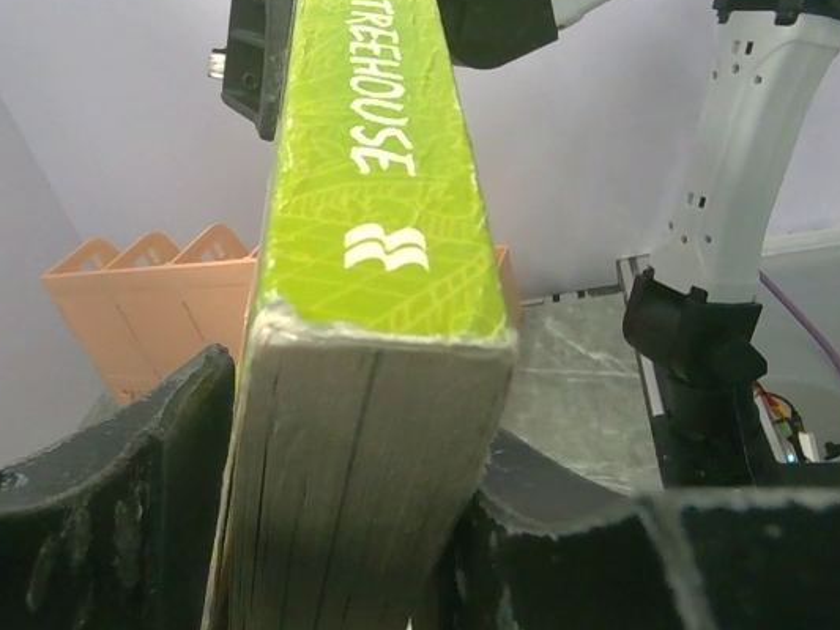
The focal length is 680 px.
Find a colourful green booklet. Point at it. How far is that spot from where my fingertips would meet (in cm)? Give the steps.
Where the fingertips would meet: pixel (310, 363), depth ≈ 14.9 cm
Colourful green booklet: pixel (380, 350), depth ≈ 6.3 cm
Ahead = object depth - fingertip depth = 6.3 - 14.9 = -8.6 cm
Right of the fingertips ≈ 1.0 cm
Down from the fingertips ≈ -1.1 cm
Distance = √(ahead² + right² + down²) = √((-8.6)² + 1.0² + (-1.1)²) = 8.7 cm
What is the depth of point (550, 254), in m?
0.835
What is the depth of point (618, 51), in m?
0.693
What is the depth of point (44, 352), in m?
0.894
